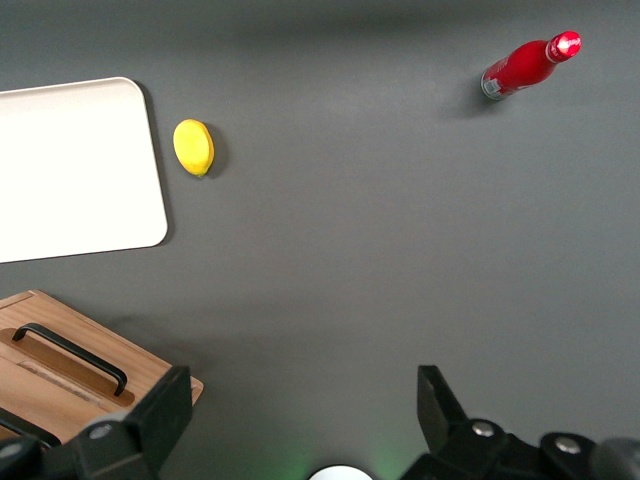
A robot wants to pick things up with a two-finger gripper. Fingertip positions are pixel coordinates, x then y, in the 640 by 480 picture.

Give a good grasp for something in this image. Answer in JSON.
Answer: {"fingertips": [[193, 176], [201, 120]]}

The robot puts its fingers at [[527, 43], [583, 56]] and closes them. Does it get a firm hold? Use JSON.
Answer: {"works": true}

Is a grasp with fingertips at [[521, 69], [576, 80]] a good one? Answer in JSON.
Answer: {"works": false, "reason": "slips"}

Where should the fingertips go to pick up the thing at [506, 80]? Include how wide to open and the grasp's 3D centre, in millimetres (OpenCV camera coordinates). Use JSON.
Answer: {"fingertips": [[541, 33], [556, 74]], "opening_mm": 50, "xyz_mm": [261, -217, 444]}

